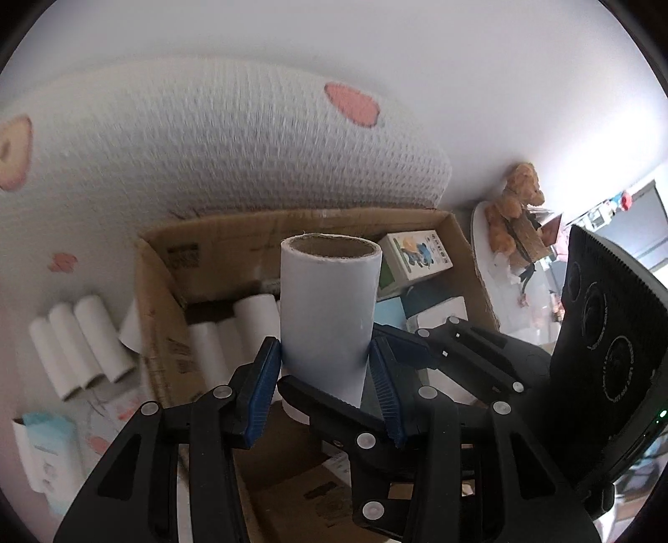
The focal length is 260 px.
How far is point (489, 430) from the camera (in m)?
0.06
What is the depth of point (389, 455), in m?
0.07
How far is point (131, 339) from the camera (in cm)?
21.4
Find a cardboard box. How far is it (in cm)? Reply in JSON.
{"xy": [228, 257], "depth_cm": 17.8}
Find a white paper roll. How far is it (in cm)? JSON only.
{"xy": [328, 274], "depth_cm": 9.4}
